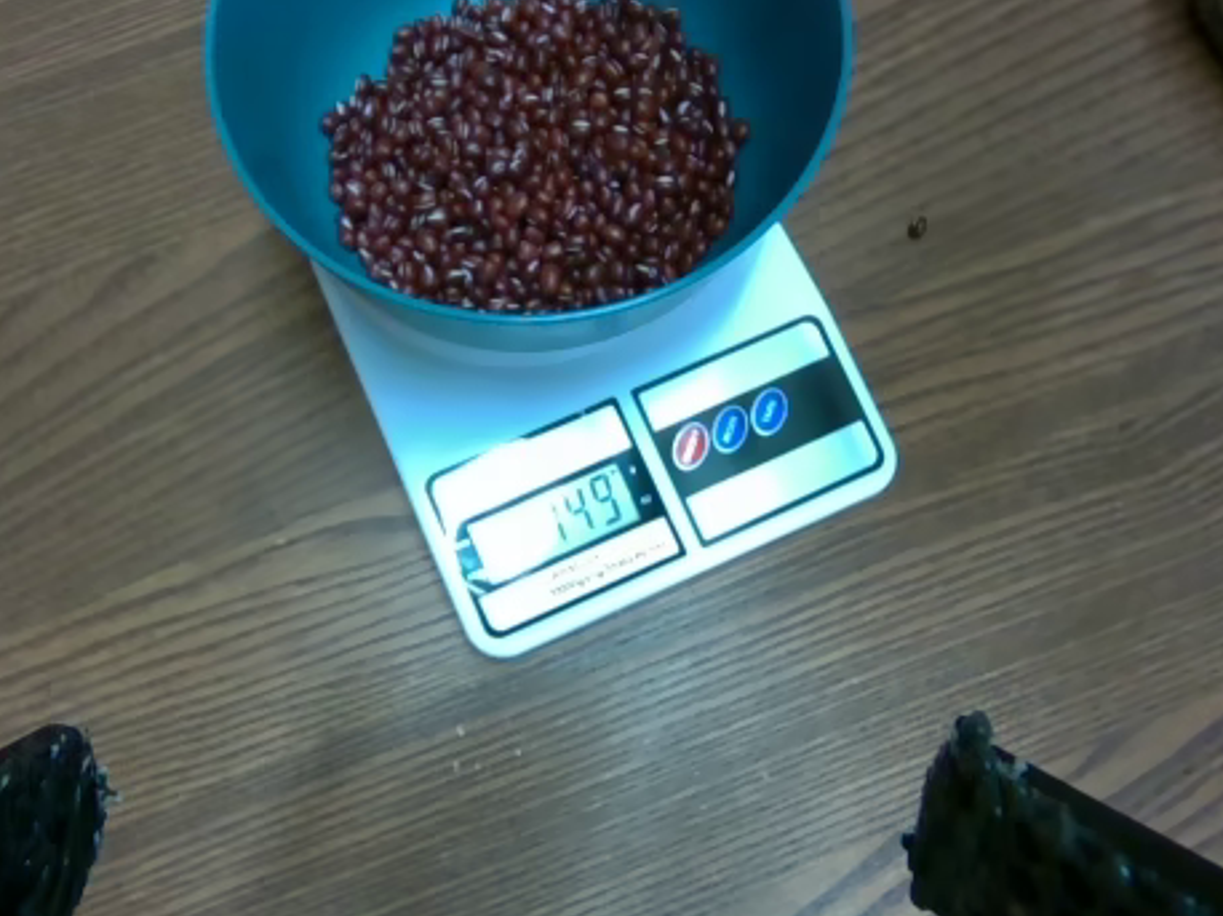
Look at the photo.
real length of the display @ (x=564, y=519)	2.0 in
width of the display @ (x=564, y=519)	0.8 in
the white scale @ (x=612, y=460) camera distance	11.1 in
